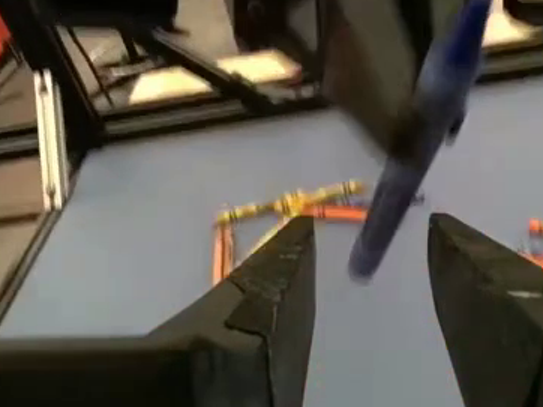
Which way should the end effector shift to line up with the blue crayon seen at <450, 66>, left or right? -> right
